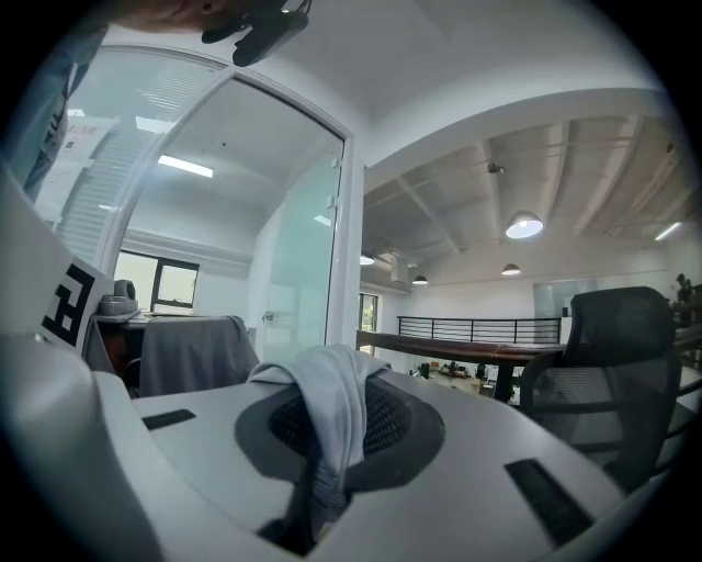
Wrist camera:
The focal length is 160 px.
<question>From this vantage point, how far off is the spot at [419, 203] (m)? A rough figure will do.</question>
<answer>Close to 3.1 metres.</answer>
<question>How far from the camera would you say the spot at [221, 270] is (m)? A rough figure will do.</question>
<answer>That's 2.9 metres.</answer>
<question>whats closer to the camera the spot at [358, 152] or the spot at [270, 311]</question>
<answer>The spot at [358, 152] is closer.</answer>
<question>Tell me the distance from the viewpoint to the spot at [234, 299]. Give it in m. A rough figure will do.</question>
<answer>Somewhere near 3.1 metres.</answer>
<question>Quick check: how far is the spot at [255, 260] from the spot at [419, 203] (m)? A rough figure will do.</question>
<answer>Just about 3.5 metres.</answer>
